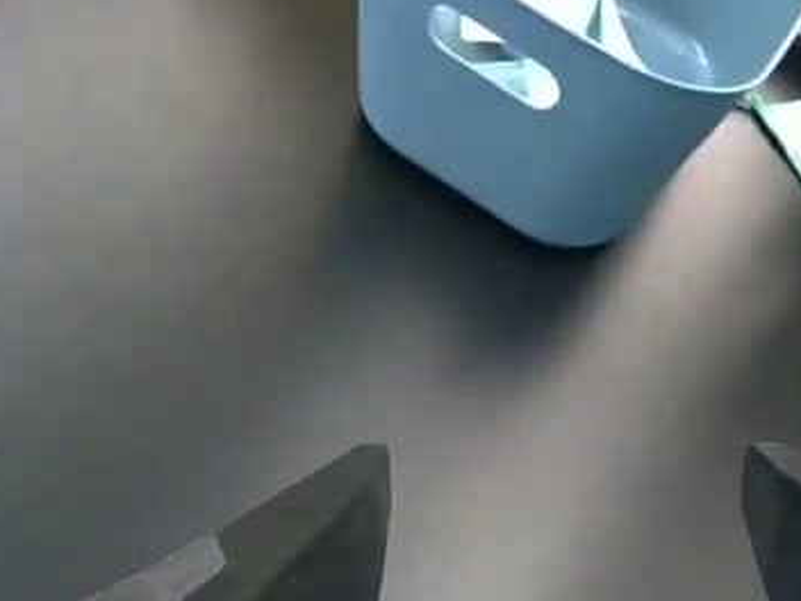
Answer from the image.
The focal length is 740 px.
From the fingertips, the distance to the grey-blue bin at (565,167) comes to 0.225 m.
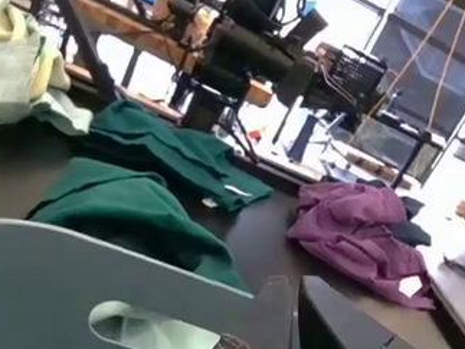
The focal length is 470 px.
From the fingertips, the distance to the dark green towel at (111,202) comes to 0.206 m.
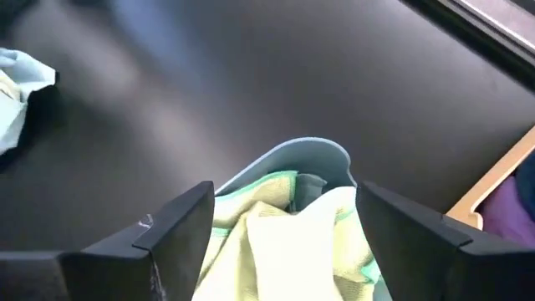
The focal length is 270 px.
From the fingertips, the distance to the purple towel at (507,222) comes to 0.214 m.
